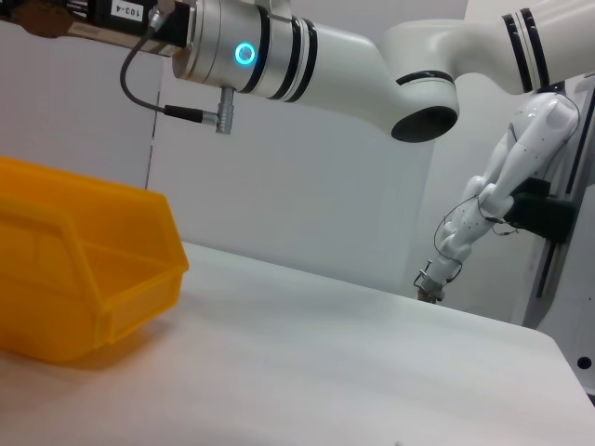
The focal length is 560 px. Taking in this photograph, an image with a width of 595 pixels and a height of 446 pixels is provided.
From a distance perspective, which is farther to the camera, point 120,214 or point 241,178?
point 241,178

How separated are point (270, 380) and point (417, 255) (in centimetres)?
227.3

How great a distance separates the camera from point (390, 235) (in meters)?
0.80

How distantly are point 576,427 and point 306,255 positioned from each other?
0.43 m

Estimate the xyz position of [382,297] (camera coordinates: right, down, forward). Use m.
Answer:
(0.121, 0.096, 0.751)

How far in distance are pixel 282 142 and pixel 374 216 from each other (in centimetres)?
16.7

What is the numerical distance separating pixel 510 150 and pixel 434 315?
1.34m

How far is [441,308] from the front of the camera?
29.70 inches

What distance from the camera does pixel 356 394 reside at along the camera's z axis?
0.47 m

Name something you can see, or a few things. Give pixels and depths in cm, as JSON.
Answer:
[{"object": "yellow trash can", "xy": [85, 269], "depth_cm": 38.7}]

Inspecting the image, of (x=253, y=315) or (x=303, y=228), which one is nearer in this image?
(x=253, y=315)

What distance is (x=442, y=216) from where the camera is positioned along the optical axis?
2.61 metres

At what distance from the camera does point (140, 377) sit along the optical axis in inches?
16.89

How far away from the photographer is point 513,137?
201.4 cm

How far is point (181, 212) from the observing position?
0.85 m

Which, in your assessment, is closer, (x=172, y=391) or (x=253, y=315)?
(x=172, y=391)

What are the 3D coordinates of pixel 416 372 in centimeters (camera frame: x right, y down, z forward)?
(11.7, 13.8, 53.5)

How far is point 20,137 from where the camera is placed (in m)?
0.83
